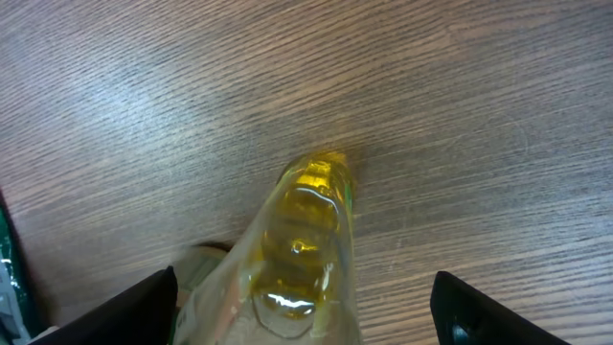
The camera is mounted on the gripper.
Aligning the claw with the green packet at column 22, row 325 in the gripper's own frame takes 21.5 cm left and 13.4 cm down.
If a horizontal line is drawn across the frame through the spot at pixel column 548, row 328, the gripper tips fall above it.
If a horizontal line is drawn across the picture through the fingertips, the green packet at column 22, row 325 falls below it.
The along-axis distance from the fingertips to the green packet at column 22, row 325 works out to 9.3 cm.
